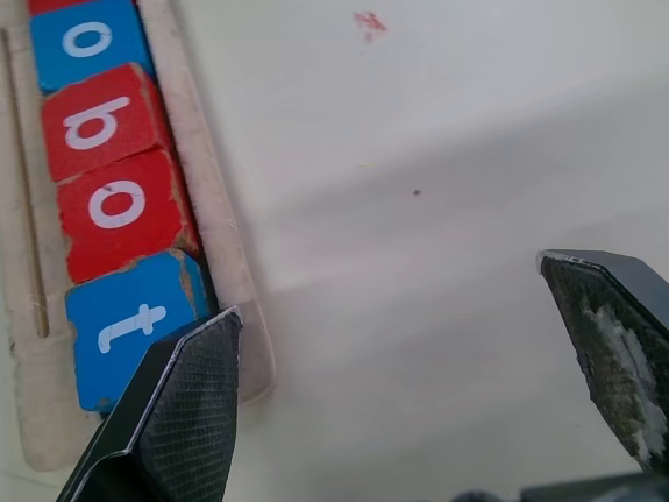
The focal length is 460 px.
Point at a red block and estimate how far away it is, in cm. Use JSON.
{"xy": [126, 211], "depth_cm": 11.6}
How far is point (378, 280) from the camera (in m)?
0.121
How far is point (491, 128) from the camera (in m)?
0.139
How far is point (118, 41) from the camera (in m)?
0.135
